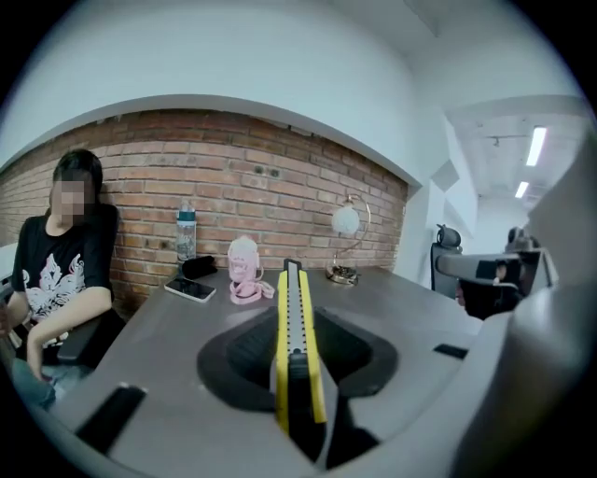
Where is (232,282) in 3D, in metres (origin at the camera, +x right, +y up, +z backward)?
(-0.215, -0.151, -0.442)

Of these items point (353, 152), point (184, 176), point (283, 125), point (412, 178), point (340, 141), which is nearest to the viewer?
point (184, 176)

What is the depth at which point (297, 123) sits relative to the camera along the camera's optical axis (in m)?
0.498

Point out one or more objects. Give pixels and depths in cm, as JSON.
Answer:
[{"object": "utility knife", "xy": [294, 322], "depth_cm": 9.9}]

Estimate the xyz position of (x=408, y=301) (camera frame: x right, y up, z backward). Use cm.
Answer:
(45.6, -25.7, -45.5)

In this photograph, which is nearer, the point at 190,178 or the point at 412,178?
the point at 190,178

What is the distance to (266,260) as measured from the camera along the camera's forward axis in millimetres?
634

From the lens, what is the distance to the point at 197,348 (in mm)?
191

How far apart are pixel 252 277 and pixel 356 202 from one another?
0.679 m

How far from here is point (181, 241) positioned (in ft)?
1.403

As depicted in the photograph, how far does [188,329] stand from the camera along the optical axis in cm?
22.8

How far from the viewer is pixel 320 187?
0.667 meters

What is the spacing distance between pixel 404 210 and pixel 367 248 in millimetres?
497

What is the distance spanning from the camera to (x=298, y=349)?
0.277ft

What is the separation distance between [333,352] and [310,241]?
631 millimetres

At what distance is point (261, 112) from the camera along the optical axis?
1.415 feet

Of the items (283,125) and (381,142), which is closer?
(283,125)

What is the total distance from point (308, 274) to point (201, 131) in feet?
2.615
